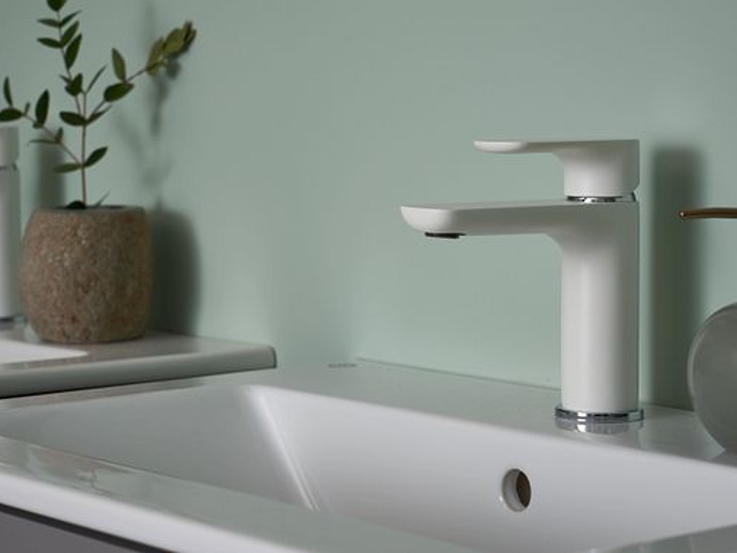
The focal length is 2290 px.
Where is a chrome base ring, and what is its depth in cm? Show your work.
Location: (599, 416)
Edge pixels: (557, 415), (641, 416)
Size in the image = √((641 - 557)² + (416 - 415)²) = 84 px
Real size ≈ 5.0 cm
Distance from the camera = focal length · real size / size in the image = 2290 · 5.0 / 84 = 136.3 cm
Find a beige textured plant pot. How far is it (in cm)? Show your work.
Location: (86, 274)
Edge pixels: (80, 342), (92, 208)
Size in the image = √((92 - 80)² + (342 - 208)²) = 135 px
Real size ≈ 10.1 cm
Distance from the camera = focal length · real size / size in the image = 2290 · 10.1 / 135 = 171.3 cm
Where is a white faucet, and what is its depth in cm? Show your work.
Location: (582, 265)
Edge pixels: (535, 143), (625, 419)
Size in the image = √((625 - 535)² + (419 - 143)²) = 290 px
Real size ≈ 17.2 cm
Distance from the camera = focal length · real size / size in the image = 2290 · 17.2 / 290 = 135.8 cm
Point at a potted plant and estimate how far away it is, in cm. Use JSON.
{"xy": [85, 235], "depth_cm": 171.6}
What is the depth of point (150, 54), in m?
1.792
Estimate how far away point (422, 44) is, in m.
1.548
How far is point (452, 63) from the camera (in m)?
1.525
